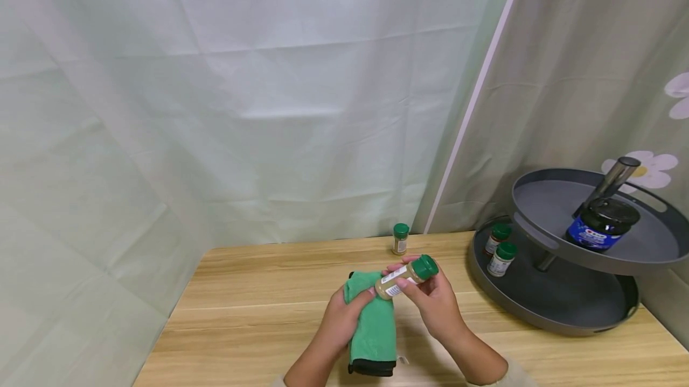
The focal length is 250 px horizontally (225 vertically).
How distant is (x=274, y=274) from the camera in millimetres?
642

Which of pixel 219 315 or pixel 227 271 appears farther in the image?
pixel 227 271

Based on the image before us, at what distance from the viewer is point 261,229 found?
26.72 inches

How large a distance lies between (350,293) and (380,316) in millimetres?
58

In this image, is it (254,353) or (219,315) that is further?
(219,315)

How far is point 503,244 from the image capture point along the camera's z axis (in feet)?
1.716

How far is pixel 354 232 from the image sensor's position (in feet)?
2.317

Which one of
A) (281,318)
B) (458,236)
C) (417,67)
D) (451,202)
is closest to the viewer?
(417,67)

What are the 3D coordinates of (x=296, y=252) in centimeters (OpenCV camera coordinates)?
(-12.9, 17.8, 69.4)

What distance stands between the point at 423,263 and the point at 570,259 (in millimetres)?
247

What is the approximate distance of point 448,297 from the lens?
14.55 inches

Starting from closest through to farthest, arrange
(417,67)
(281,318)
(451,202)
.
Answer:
1. (417,67)
2. (281,318)
3. (451,202)

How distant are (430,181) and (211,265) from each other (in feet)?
1.995

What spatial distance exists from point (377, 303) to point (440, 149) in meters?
0.368

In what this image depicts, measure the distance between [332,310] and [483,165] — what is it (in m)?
0.451

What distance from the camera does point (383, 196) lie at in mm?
619

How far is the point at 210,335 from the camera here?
529mm

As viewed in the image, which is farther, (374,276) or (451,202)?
(451,202)

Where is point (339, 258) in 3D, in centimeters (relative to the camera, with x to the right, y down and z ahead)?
(-1.3, 18.9, 66.5)

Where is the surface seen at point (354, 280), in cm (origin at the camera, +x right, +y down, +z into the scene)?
(1.7, 15.6, 41.0)

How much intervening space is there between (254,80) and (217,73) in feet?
0.184

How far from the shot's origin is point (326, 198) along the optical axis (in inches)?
23.52

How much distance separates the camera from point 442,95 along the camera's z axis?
1.569 ft
